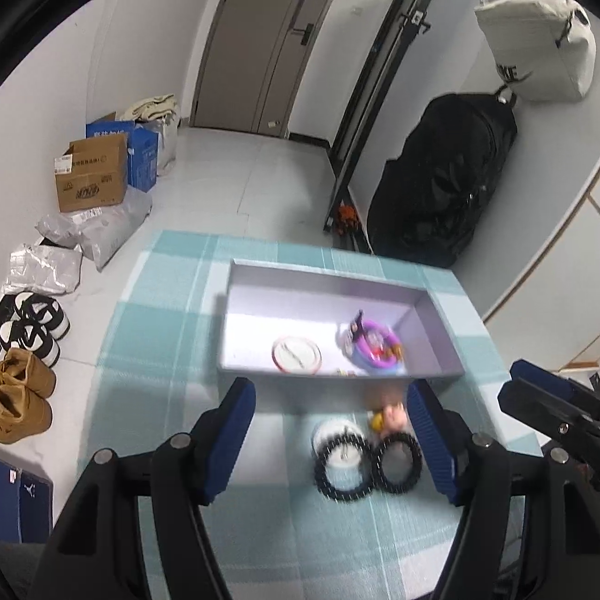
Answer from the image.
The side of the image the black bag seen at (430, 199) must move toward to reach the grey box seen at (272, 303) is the left.
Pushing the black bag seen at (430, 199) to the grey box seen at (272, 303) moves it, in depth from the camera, closer
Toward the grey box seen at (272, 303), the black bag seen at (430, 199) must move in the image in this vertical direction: down.
